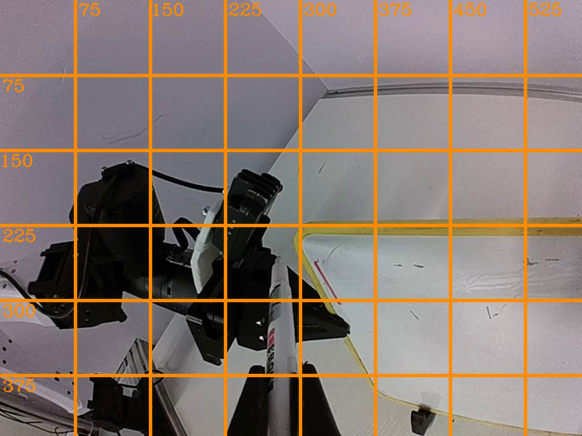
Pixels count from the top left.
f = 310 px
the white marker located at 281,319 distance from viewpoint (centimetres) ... 11.4
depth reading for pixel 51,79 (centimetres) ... 41.2
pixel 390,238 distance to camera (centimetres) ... 13.6
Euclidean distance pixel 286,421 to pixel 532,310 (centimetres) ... 11.5
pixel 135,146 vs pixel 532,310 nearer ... pixel 532,310
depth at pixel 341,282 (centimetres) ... 18.4
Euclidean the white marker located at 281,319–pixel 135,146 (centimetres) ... 53.7
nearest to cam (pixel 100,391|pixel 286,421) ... pixel 286,421
